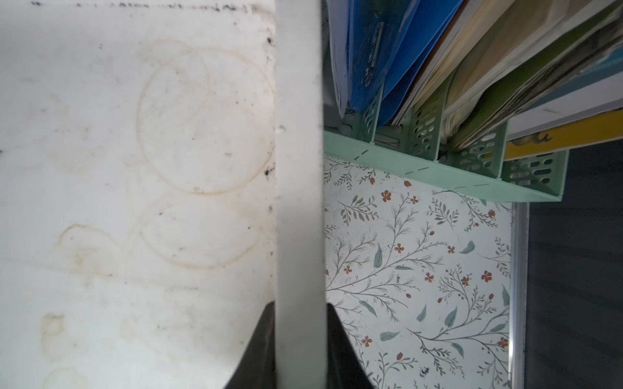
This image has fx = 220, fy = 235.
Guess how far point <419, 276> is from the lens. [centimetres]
About 34.3 cm

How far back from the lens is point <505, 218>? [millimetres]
About 359 mm

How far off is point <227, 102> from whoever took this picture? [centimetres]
About 10.6 cm

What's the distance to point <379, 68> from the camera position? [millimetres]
About 261 mm

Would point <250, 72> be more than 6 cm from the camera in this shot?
Yes

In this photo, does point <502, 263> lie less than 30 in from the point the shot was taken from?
Yes

